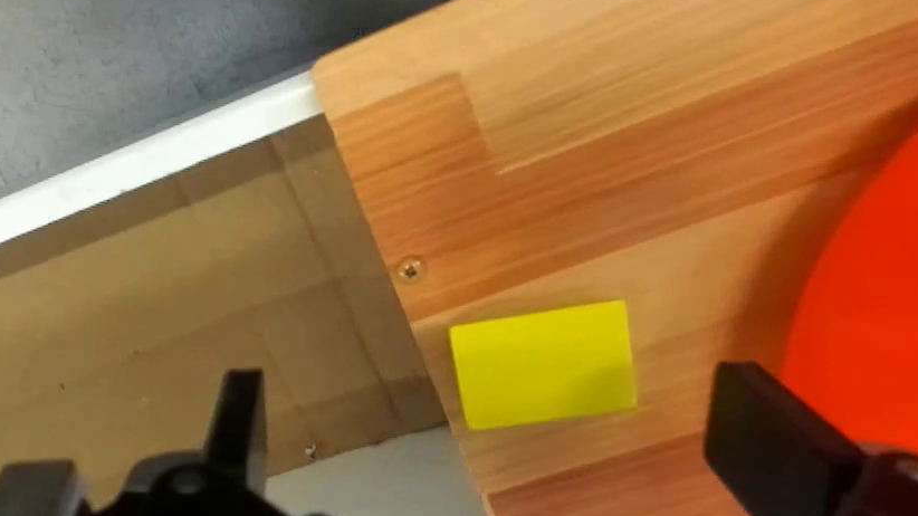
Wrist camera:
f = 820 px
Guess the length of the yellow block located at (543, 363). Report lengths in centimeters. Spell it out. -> Five centimetres.
